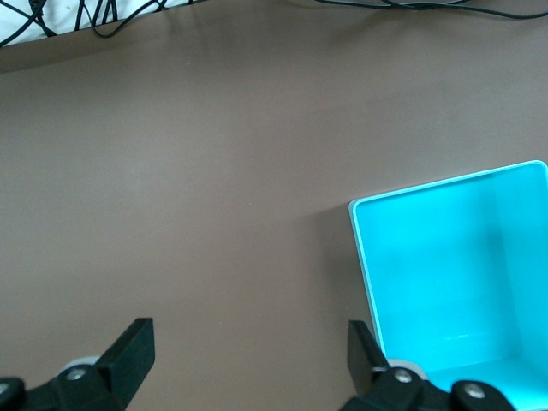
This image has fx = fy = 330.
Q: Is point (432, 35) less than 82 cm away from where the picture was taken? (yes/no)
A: Yes
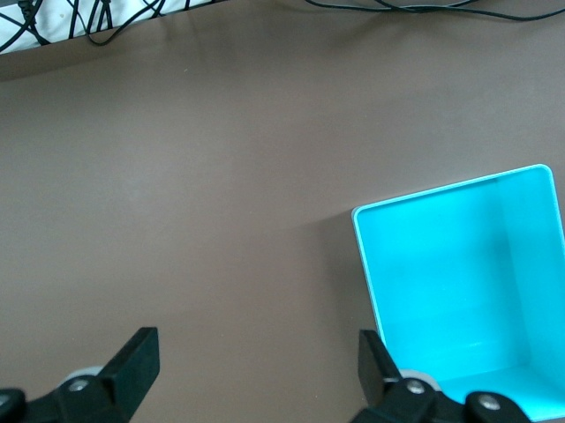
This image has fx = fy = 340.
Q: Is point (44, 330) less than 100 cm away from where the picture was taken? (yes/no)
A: Yes
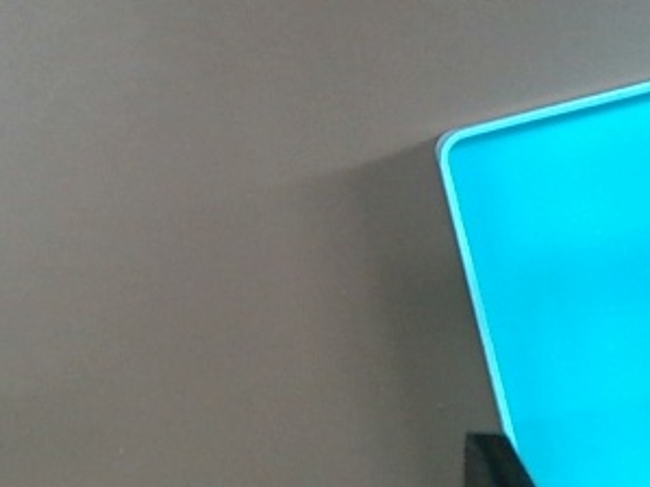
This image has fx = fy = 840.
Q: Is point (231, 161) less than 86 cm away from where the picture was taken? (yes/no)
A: Yes
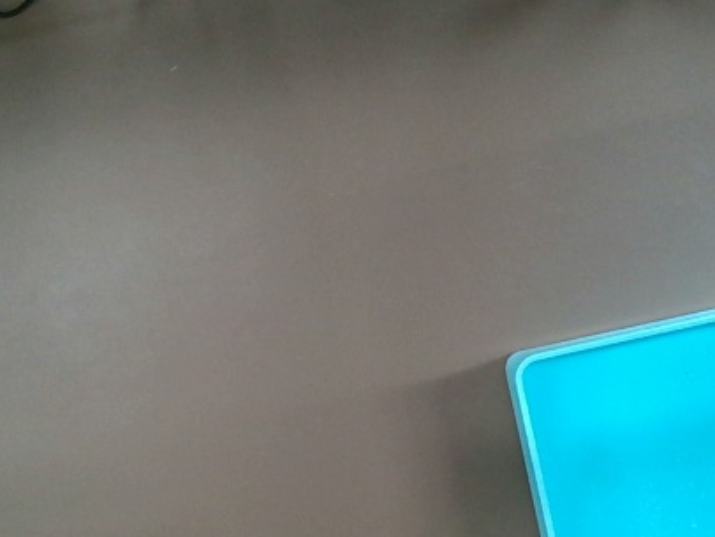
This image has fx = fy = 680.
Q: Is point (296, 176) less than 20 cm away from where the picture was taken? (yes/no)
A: No
